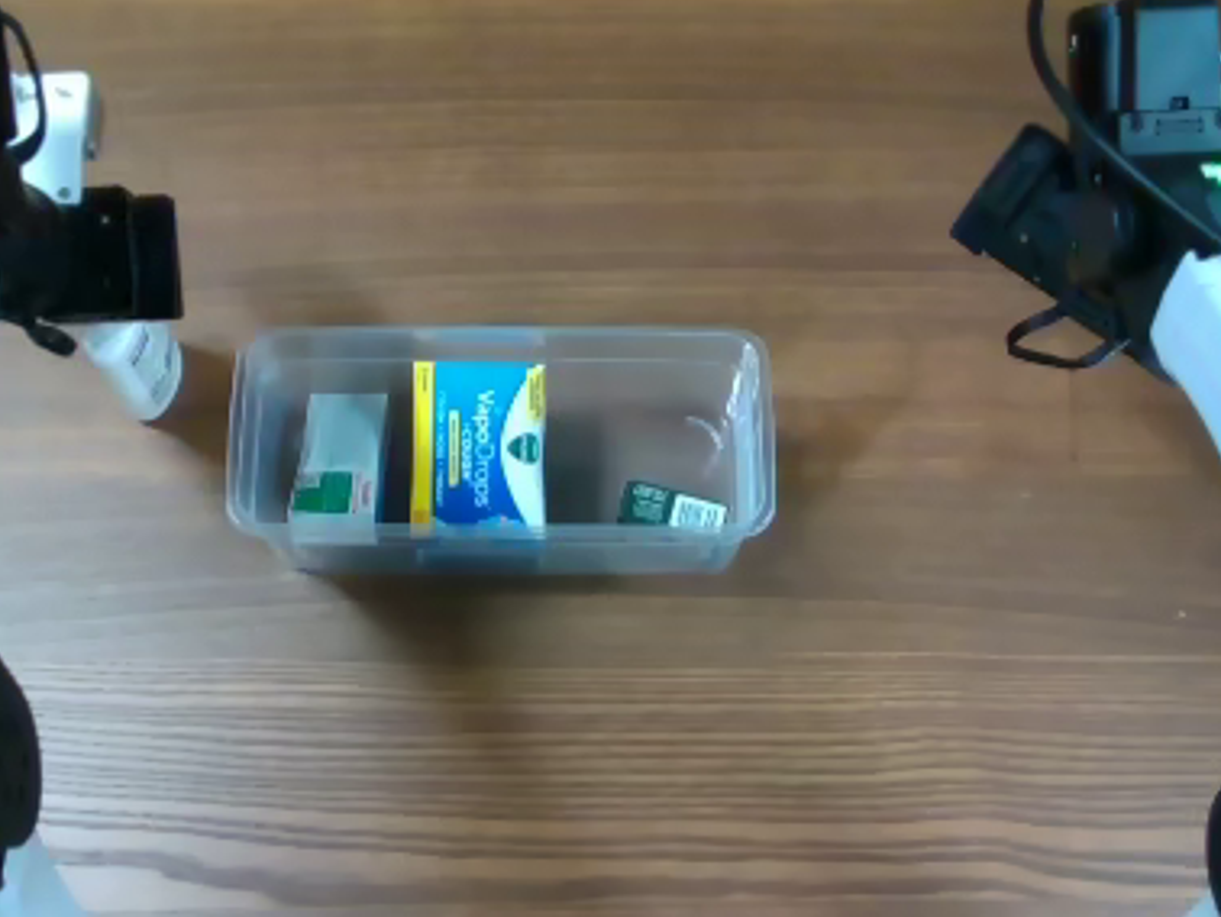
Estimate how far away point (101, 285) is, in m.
0.76
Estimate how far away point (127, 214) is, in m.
0.76
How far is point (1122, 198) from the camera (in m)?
0.57
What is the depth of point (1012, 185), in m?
0.76
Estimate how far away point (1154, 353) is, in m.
0.74
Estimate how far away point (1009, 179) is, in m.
0.76
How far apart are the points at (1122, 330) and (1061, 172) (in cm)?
8.5
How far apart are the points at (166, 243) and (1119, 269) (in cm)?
47.8
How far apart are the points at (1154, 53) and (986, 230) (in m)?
0.17
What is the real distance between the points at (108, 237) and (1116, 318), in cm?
51.6
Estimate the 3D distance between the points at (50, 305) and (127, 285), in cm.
4.0
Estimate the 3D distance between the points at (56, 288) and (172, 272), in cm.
6.6
